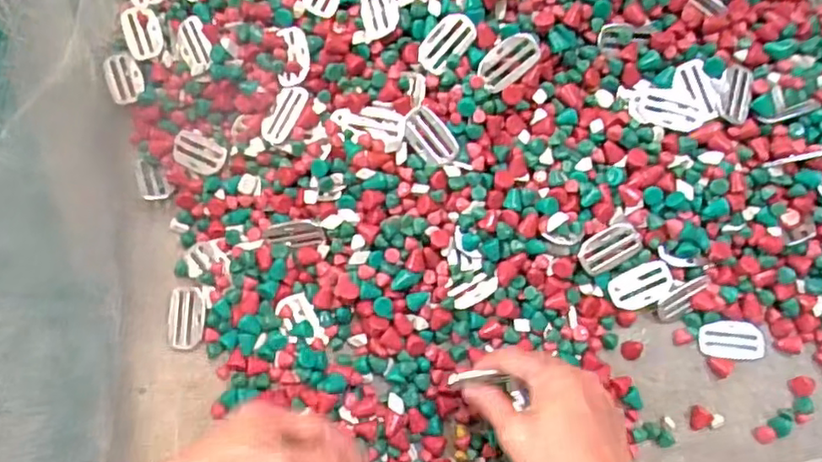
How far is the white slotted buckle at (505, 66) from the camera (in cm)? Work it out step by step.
Opposite edges: (482, 79), (538, 41)
Actual size ≈ 4.9 cm
Size in the image = sqrt((538 - 482)^2 + (79 - 41)^2) = 68 px
Focal length ≈ 630 px
Depth = focal length * actual size / size in the image = 630 * 4.9 / 68 = 45.4 cm
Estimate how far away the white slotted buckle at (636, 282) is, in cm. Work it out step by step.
Opposite edges: (611, 300), (671, 272)
Actual size ≈ 4.9 cm
Size in the image = sqrt((671 - 611)^2 + (300 - 272)^2) = 66 px
Depth = focal length * actual size / size in the image = 630 * 4.9 / 66 = 46.8 cm
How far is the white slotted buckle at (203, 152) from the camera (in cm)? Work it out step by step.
Opposite edges: (174, 138), (224, 165)
Actual size ≈ 4.5 cm
Size in the image = sqrt((224 - 174)^2 + (165 - 138)^2) = 57 px
Depth = focal length * actual size / size in the image = 630 * 4.5 / 57 = 49.7 cm
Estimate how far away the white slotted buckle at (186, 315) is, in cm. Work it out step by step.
Opposite edges: (186, 286), (186, 351)
Actual size ≈ 4.8 cm
Size in the image = 351 - 286 = 65 px
Depth = focal length * actual size / size in the image = 630 * 4.8 / 65 = 46.5 cm
